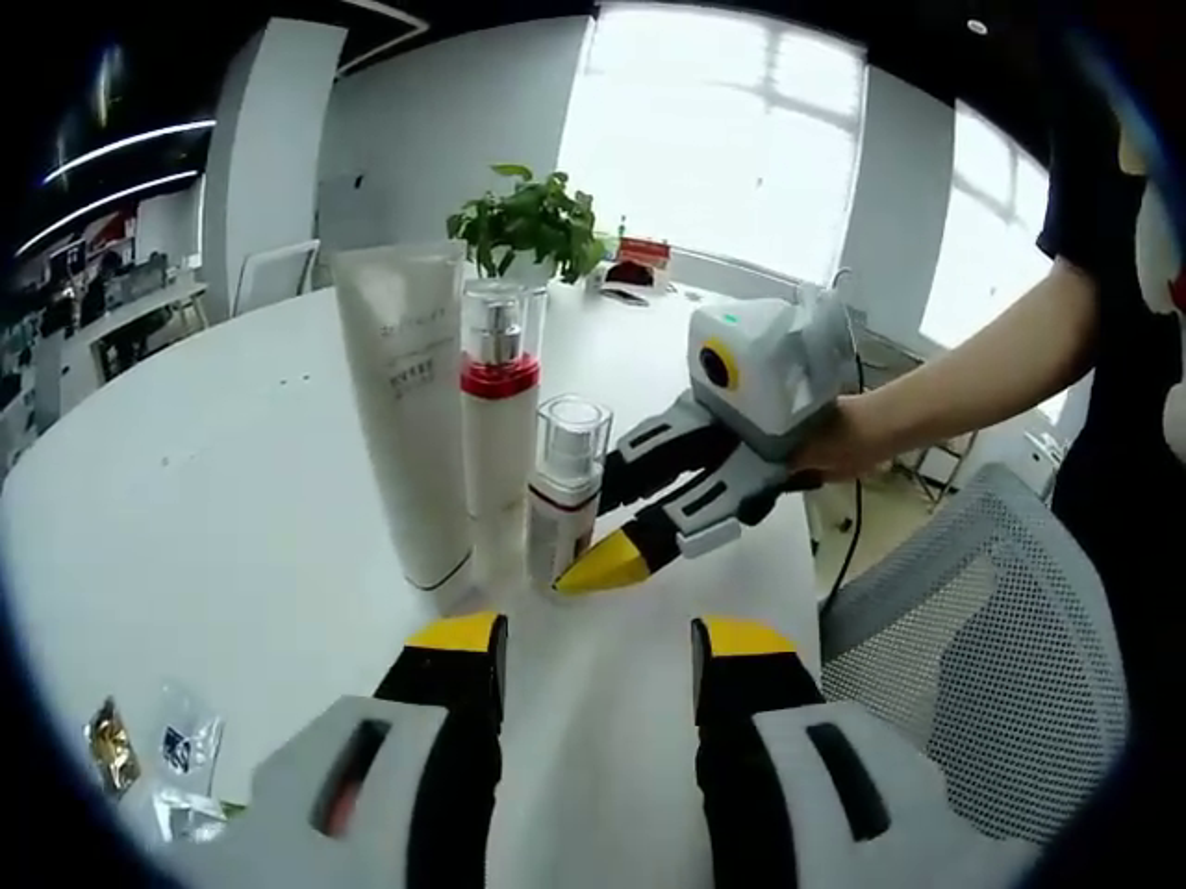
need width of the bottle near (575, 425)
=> 3.2 centimetres
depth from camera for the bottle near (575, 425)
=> 16.4 centimetres
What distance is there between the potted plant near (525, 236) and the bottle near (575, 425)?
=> 76.7 centimetres
